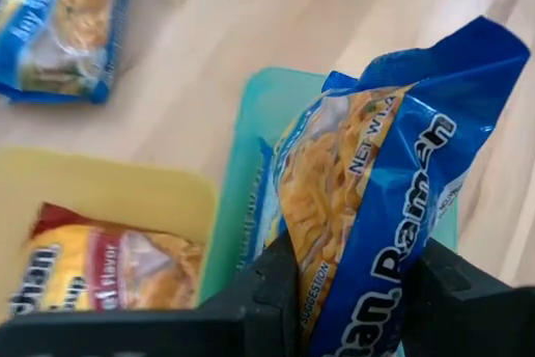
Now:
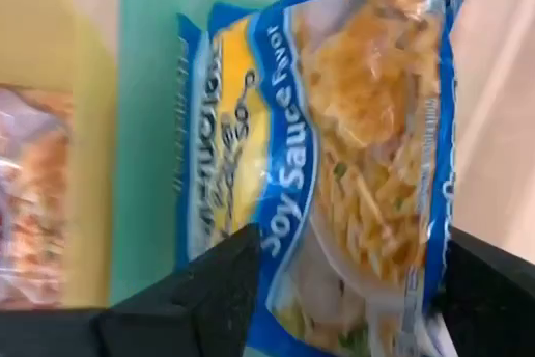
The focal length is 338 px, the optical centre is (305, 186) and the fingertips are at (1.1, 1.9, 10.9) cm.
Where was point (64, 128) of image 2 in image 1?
[177, 267]
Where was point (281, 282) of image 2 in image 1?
out of view
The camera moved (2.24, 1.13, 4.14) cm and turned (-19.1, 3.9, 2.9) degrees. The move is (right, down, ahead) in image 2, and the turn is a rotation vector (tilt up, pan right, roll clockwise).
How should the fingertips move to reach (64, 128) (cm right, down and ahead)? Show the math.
Match in image 1: (177, 267)
Lens distortion: small
Without the rotation = (177, 267) rotated by (19.1, -3.9, -2.9) degrees = (155, 160)
Parallax in x = 155 − 64 = 91 px
Pixels from centre = 155 − 305 = -150 px
Depth = (focal length × move right − pixels from centre × move ahead) / parallax = (338 × 2.24 − (-150) × 4.14) / 91 = (757.12 − (-621)) / 91 = 1378.12 / 91 = 15.1 cm
Right of the camera ≈ -10.9 cm
Down from the camera ≈ -2.6 cm
Offset = (right, down, depth) − fingertips = (-10.9, -2.6, 15.1) − (1.1, 1.9, 10.9) = (-12.0, -4.5, 4.2) cm
Would the fingertips close on that exact spot? no
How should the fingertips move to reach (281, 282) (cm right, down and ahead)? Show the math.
Match in image 1: out of view, so can't triangulate
Depth by eye ≈ 9.9 cm
Right of the camera = (x − centre x) × depth / focal length = (281 − 305) × 9.9 / 338 = -0.7 cm
Down from the camera = (y − centre y) × depth / focal length = (282 − 186) × 9.9 / 338 = 2.8 cm
Offset = (right, down, depth) − fingertips = (-0.7, 2.8, 9.9) − (1.1, 1.9, 10.9) = (-1.8, 0.9, -1.0) cm
Would the fingertips close on that exact spot? yes
